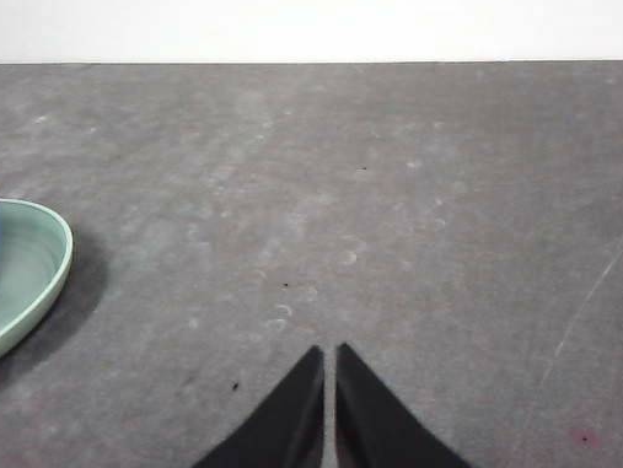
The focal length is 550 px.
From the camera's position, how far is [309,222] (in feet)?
1.290

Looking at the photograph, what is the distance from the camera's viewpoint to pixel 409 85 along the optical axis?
0.620 m

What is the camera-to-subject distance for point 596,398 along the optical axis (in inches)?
9.80

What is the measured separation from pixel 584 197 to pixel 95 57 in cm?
67.0

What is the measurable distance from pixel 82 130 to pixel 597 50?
579 millimetres

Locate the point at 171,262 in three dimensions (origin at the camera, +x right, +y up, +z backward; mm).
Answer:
(-91, -18, -364)

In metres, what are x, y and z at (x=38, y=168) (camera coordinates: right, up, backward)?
(-0.245, 0.059, -0.508)

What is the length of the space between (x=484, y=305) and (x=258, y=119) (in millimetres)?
341

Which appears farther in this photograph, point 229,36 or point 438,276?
point 229,36

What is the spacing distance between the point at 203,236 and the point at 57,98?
399 mm

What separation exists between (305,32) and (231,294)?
46.9 centimetres

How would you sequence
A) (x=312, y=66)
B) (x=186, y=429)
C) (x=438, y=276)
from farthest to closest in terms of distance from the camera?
(x=312, y=66)
(x=438, y=276)
(x=186, y=429)

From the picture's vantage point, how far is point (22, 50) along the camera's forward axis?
80.6 centimetres

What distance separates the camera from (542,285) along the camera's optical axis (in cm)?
31.6

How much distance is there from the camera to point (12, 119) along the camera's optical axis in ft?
2.036

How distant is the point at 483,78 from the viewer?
620mm

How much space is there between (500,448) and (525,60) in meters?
0.548

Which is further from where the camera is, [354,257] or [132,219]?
[132,219]

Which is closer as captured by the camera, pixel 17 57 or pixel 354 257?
pixel 354 257

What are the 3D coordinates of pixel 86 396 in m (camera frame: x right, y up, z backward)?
(-0.109, -0.079, -0.275)

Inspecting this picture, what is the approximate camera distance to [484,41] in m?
0.656

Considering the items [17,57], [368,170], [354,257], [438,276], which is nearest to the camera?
[438,276]

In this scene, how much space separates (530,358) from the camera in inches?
10.72
